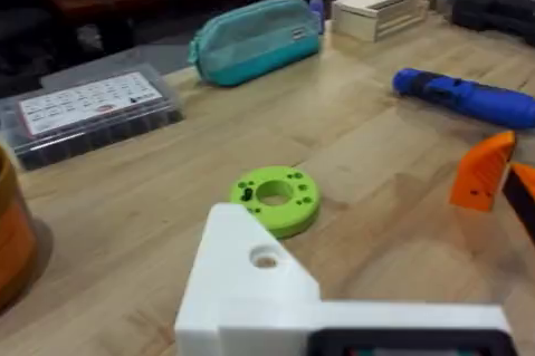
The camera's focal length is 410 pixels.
**Does a 30 cm opening suffice to grasp the teal pouch across its width? Answer yes or no.**
yes

**Camera distance of the teal pouch?**
approx. 65.0 cm

